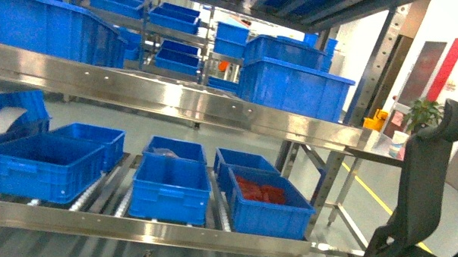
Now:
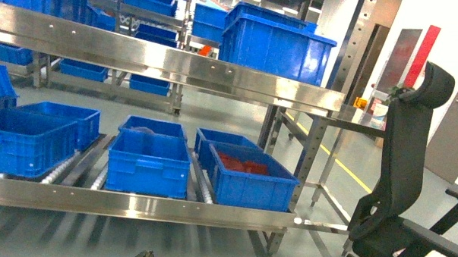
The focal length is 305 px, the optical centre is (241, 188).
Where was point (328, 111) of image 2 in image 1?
[345, 146]
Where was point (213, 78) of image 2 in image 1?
[230, 116]
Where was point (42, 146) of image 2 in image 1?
[73, 174]
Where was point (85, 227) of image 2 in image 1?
[108, 250]
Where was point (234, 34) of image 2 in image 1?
[255, 72]
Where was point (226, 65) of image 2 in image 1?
[244, 105]
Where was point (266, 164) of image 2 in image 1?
[283, 188]
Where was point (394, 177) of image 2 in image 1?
[410, 214]
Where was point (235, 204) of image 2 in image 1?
[252, 231]
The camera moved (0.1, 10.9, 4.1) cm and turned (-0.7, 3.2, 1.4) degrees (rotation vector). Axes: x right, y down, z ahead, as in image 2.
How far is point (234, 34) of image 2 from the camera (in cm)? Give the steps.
In image 1: (255, 72)
Lens distortion: small
Corrected for the turn = (255, 72) rotated by (0.7, -3.2, -1.4) degrees = (235, 68)
Shift in y = 68 - 34 = 34 px
Pixels from centre = 68 - 188 = -120 px
Depth = (focal length * move down - pixels from centre * move ahead) / shift = (305 * 10.9 - (-120) * 4.1) / 34 = (3324.5 - (-492)) / 34 = 3816.5 / 34 = 112.2 cm
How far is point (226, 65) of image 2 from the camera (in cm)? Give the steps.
In image 1: (244, 105)
Lens distortion: small
Corrected for the turn = (244, 105) rotated by (0.7, -3.2, -1.4) degrees = (225, 101)
Shift in y = 101 - 65 = 36 px
Pixels from centre = 101 - 188 = -87 px
Depth = (focal length * move down - pixels from centre * move ahead) / shift = (305 * 10.9 - (-87) * 4.1) / 36 = (3324.5 - (-356.7)) / 36 = 3681.2 / 36 = 102.3 cm
